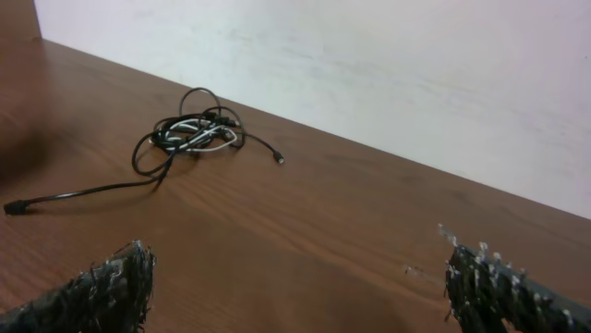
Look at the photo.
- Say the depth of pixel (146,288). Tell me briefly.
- Pixel (146,288) sits 9.4 cm from the camera.
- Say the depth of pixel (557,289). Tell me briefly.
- Pixel (557,289) sits 35.9 cm from the camera.
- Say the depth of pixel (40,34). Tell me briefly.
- Pixel (40,34) sits 84.6 cm from the camera.
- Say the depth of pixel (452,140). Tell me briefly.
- Pixel (452,140) sits 55.7 cm from the camera.
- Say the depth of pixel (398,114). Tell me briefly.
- Pixel (398,114) sits 57.4 cm from the camera.
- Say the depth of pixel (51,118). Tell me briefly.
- Pixel (51,118) sits 48.2 cm from the camera.
